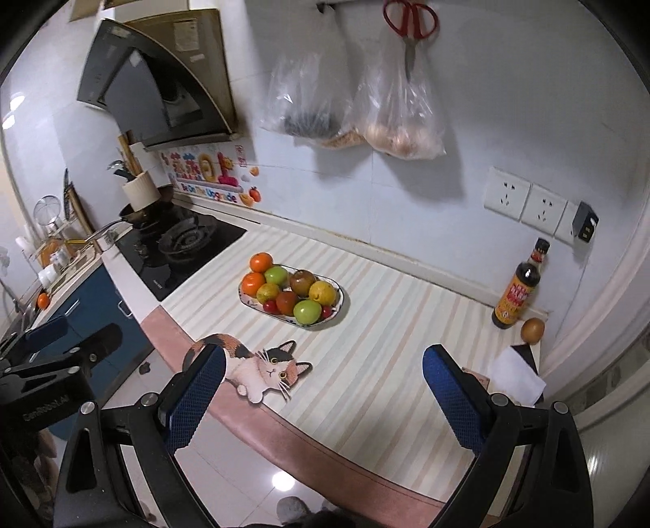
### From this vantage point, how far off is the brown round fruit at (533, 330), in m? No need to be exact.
0.43 m

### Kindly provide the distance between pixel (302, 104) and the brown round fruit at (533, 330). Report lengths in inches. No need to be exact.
28 in

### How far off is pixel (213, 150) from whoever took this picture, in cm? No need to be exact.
80 cm

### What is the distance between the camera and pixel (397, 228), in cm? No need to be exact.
60 cm

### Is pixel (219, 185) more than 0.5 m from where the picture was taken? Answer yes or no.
yes

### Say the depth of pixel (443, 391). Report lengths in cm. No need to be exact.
9 cm

